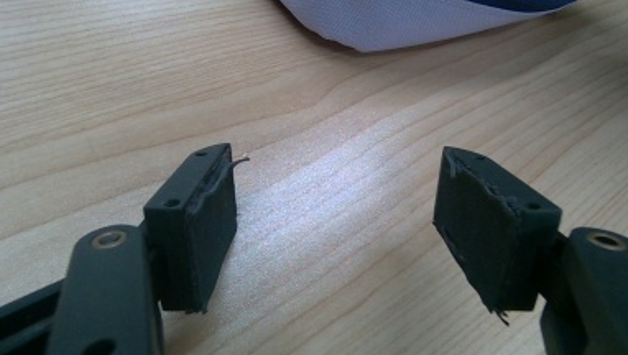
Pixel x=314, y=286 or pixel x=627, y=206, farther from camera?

pixel x=627, y=206

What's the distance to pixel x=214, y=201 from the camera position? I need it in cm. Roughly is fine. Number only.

8

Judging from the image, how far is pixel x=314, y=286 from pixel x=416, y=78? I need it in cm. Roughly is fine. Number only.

10

